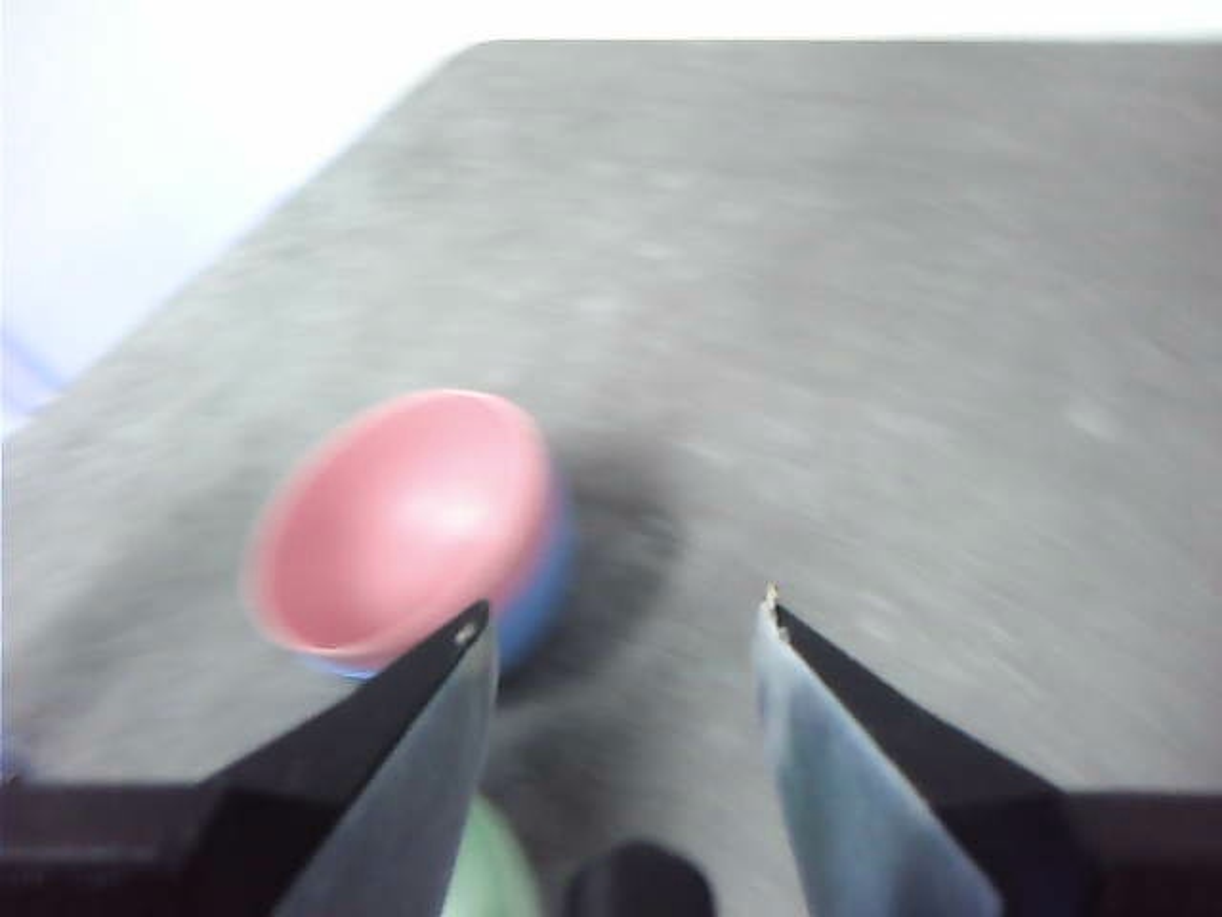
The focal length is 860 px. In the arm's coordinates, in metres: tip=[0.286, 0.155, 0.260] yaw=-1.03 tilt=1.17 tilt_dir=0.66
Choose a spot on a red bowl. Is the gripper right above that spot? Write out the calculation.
Red bowl: pixel (405, 522)
Where the gripper would land: below the image
Gap right in the image ≈ -0.177 m
Gap up in the image ≈ 0.226 m
Image right, in the arm's axes = (cos(yaw), sin(yaw)) = (cos(-1.03), sin(-1.03)) = (0.515, -0.857)
Image up, in the arm's axes = (-sin(yaw), cos(yaw)) = (0.857, 0.515)
Move = gap right × image right + gap up × image up = -0.177 × (0.515, -0.857) + 0.226 × (0.857, 0.515) = (0.103, 0.268) m
Target = tip + move = (0.286, 0.155) + (0.103, 0.268) = (0.389, 0.423) m
Distance to move = √(0.103² + 0.268²) = 0.287 m
Lined up (within 0.02 m)? 0.287 ≥ 0.02, so no
